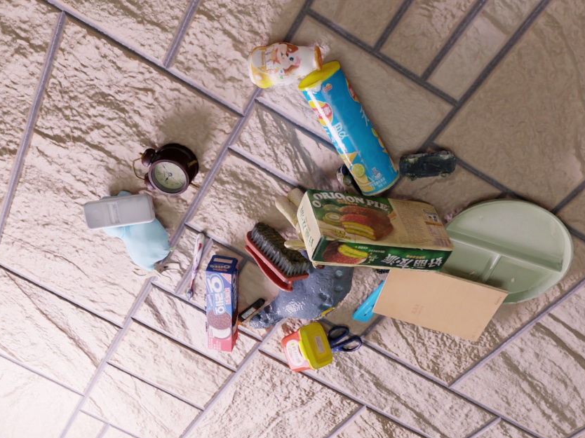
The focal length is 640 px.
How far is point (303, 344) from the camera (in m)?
1.292
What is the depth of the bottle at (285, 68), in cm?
97.5
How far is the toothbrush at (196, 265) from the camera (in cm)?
130.7
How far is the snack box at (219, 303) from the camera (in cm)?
131.6
